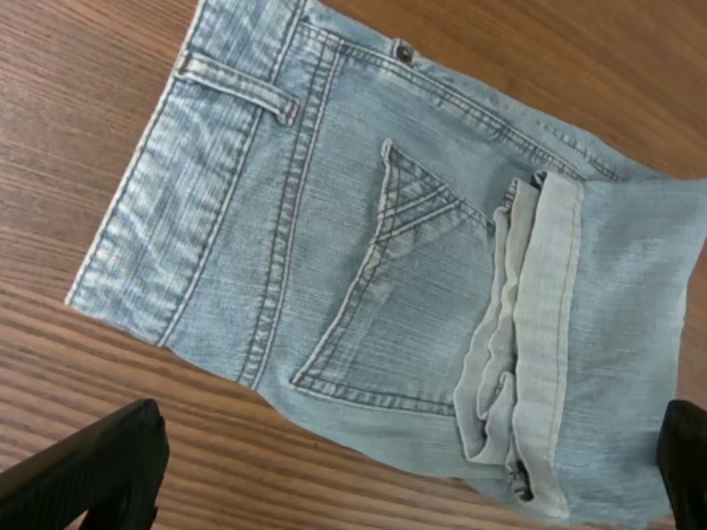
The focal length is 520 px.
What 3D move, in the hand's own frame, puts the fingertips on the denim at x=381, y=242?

2.0 cm left, 5.5 cm down, 19.0 cm forward

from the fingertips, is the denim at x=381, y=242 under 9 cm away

no

